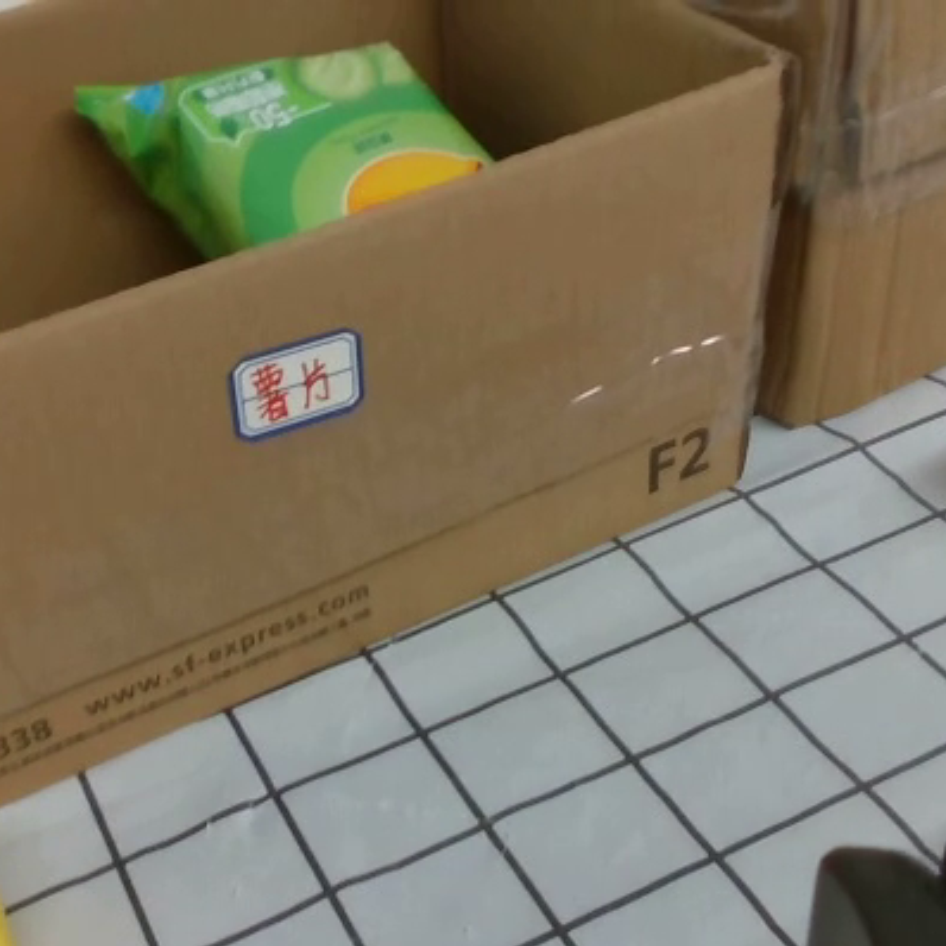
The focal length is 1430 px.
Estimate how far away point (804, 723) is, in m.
0.427
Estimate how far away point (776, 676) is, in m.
0.442
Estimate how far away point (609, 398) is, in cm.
44.4
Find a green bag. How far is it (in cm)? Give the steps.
Position in the image: (260, 153)
Opposite edges: (134, 173), (461, 127)
Size in the image = √((461 - 134)² + (173 - 127)²) = 330 px
True size ≈ 11.7 cm
Distance from the camera = focal length × true size / size in the image = 1430 × 11.7 / 330 = 50.7 cm
